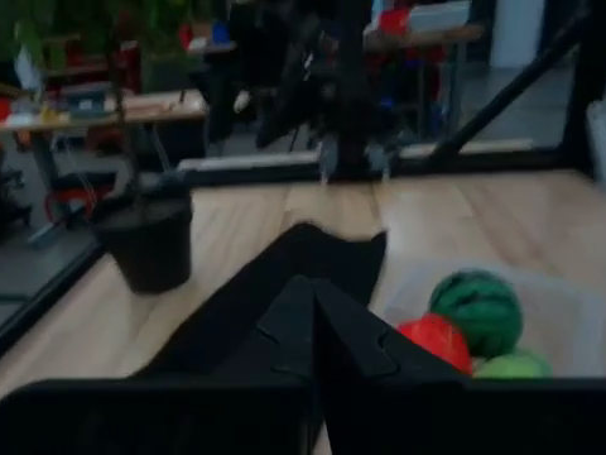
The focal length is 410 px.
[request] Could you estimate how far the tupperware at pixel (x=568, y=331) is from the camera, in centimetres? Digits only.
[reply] 28.6
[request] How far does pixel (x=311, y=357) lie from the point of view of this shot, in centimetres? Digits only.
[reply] 6.6
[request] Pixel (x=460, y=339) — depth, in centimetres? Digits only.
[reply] 26.0
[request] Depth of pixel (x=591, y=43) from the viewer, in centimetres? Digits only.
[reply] 65.2
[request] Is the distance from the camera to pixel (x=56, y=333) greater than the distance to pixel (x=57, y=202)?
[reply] No
